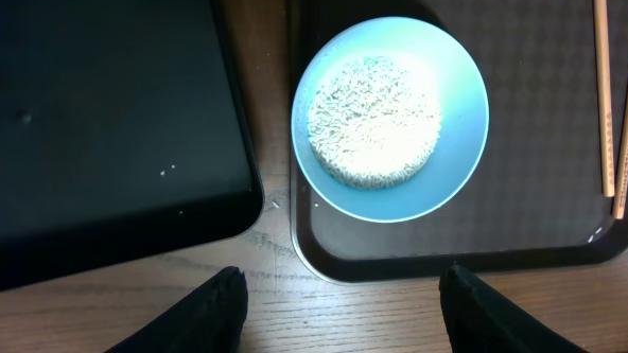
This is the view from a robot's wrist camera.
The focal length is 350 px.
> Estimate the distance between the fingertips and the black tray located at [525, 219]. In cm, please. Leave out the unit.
24.8
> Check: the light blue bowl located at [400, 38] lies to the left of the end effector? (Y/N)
N
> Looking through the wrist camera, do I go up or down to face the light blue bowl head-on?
up
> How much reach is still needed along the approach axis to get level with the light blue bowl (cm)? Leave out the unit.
15.6
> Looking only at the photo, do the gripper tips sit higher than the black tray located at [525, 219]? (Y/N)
N
